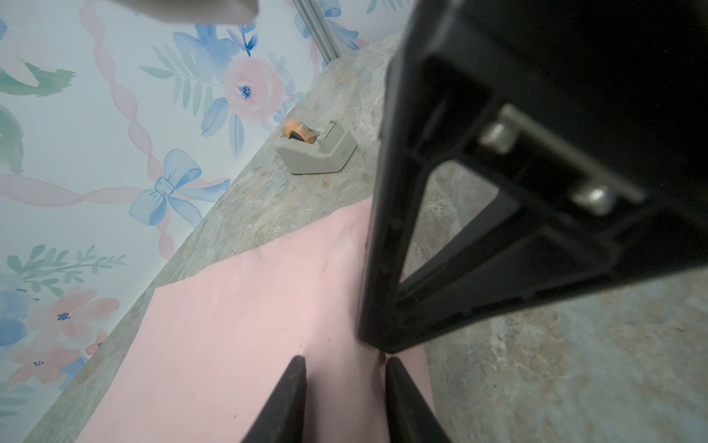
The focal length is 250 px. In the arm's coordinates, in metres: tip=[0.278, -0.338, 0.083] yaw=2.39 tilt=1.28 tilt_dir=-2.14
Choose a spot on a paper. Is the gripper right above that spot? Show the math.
Paper: pixel (269, 306)
Where the gripper would land: (346, 370)
Offset right in the image ≈ -0.043 m
Offset up in the image ≈ 0.034 m
Image right, in the arm's axes = (cos(yaw), sin(yaw)) = (cos(2.39), sin(2.39)) = (-0.731, 0.683)
Image up, in the arm's axes = (-sin(yaw), cos(yaw)) = (-0.683, -0.731)
Move = offset right * image right + offset up * image up = -0.043 * (-0.731, 0.683) + 0.034 * (-0.683, -0.731) = (0.008, -0.054) m
Target = tip + move = (0.278, -0.338) + (0.008, -0.054) = (0.286, -0.392) m
Length of the move = sqrt(0.008^2 + (-0.054)^2) = 0.055 m
Lined up (within 0.02 m)? 0.055 >= 0.02, so no
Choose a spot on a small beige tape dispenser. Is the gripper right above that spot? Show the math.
Small beige tape dispenser: pixel (315, 148)
Where the gripper would land: (346, 370)
Offset right in the image ≈ -0.067 m
Offset up in the image ≈ 0.263 m
Image right, in the arm's axes = (cos(yaw), sin(yaw)) = (cos(2.39), sin(2.39)) = (-0.731, 0.683)
Image up, in the arm's axes = (-sin(yaw), cos(yaw)) = (-0.683, -0.731)
Move = offset right * image right + offset up * image up = -0.067 * (-0.731, 0.683) + 0.263 * (-0.683, -0.731) = (-0.131, -0.238) m
Target = tip + move = (0.278, -0.338) + (-0.131, -0.238) = (0.147, -0.576) m
Length of the move = sqrt((-0.131)^2 + (-0.238)^2) = 0.272 m
Lined up (within 0.02 m)? 0.272 >= 0.02, so no
